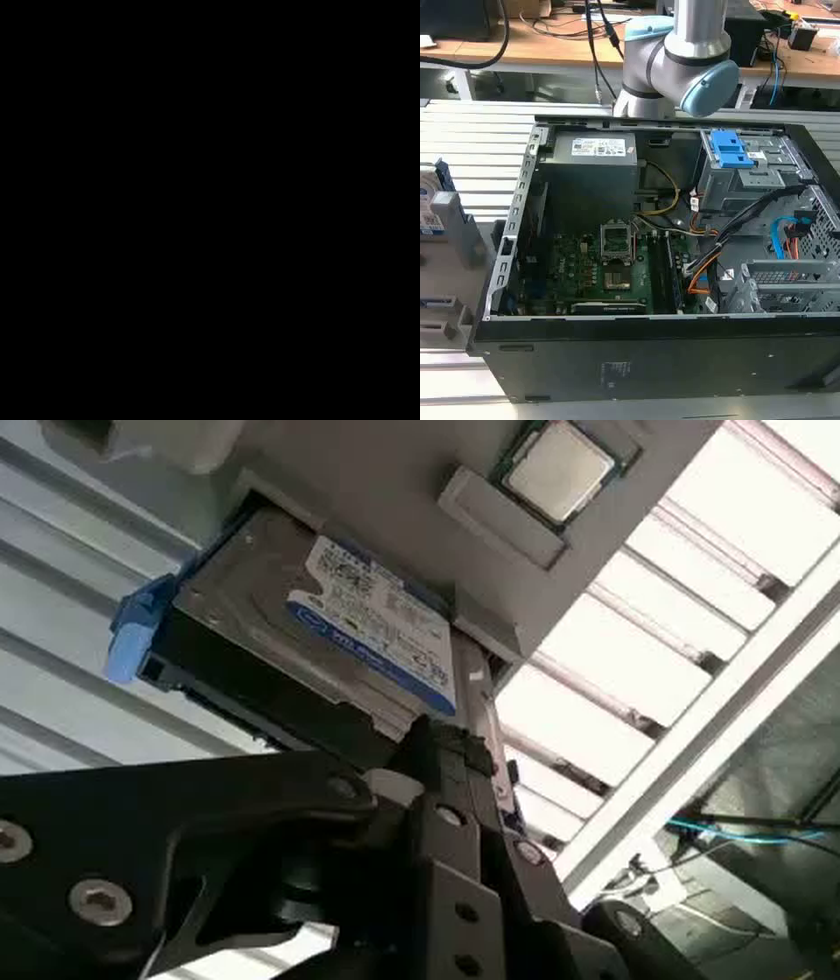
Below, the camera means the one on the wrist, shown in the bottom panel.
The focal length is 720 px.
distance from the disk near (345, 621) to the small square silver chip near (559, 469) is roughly 118 millimeters
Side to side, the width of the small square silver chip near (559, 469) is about 33 millimeters.
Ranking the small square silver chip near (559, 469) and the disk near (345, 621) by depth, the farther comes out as the small square silver chip.
